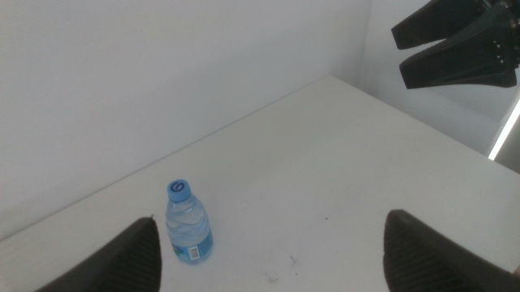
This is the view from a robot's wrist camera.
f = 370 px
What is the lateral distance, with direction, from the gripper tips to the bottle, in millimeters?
left: 107
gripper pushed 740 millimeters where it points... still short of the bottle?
no
